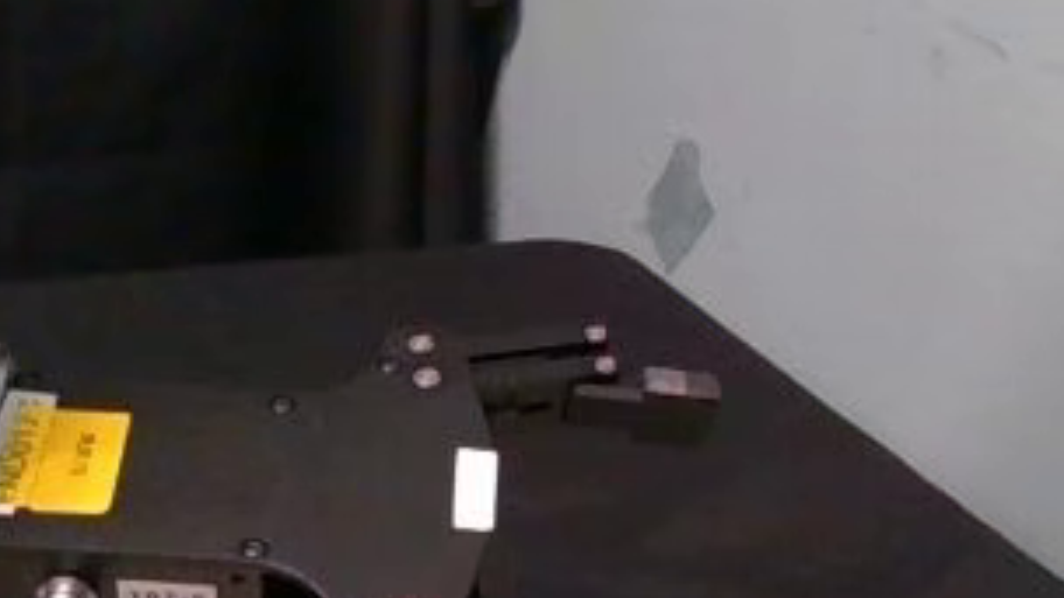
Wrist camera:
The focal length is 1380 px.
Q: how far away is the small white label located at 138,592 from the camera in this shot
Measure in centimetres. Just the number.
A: 25.5
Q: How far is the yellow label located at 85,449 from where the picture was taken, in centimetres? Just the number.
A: 26.4
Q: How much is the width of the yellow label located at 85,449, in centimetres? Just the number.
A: 1.5
